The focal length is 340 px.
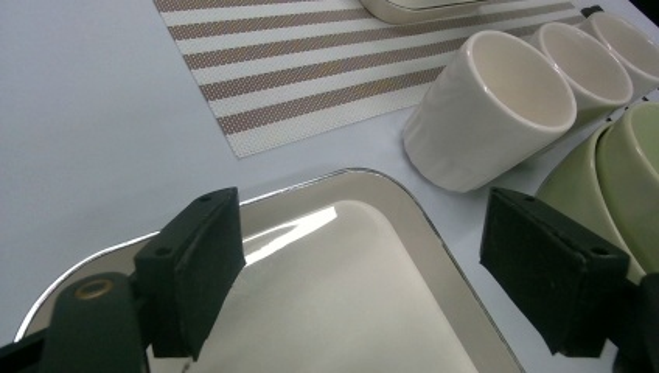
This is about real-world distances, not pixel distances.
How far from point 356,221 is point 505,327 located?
0.094m

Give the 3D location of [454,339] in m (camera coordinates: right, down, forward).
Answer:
(0.058, 0.071, 0.156)

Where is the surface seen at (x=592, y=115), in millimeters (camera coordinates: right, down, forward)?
(143, -39, 182)

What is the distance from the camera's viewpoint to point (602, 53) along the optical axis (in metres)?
0.203

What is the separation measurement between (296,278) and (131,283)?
8.9 centimetres

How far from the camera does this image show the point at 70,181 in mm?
137

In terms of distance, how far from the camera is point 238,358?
12.7 cm

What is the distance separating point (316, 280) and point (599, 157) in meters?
0.139

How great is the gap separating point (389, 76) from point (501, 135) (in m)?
0.104

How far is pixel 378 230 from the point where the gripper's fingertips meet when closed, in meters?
0.059

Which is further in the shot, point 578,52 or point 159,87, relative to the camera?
point 578,52

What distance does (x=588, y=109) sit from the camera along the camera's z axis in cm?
17.7

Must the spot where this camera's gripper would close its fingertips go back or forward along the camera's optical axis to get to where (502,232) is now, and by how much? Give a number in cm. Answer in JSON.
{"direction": "back", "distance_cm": 2.2}

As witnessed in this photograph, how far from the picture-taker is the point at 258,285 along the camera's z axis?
14.1 centimetres

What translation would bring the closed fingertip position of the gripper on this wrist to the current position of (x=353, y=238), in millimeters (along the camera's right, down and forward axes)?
(2, 18, 51)

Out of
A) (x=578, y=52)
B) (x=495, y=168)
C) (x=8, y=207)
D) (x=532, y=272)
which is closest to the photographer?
(x=532, y=272)

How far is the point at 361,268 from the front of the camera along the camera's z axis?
6.27 inches

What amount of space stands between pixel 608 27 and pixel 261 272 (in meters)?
0.278

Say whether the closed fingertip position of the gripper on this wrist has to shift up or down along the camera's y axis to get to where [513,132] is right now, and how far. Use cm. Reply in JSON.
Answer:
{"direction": "up", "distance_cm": 3.1}

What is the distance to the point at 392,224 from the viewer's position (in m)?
0.169

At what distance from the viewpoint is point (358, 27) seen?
246 mm

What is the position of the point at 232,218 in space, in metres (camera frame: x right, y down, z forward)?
(-0.026, 0.009, 0.091)

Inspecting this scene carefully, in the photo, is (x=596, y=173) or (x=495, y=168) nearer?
(x=596, y=173)

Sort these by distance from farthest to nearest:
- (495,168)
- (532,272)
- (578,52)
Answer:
1. (578,52)
2. (495,168)
3. (532,272)

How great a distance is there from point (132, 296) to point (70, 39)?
0.555 ft

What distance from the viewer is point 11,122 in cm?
14.1

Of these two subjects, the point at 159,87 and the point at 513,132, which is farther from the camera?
the point at 159,87
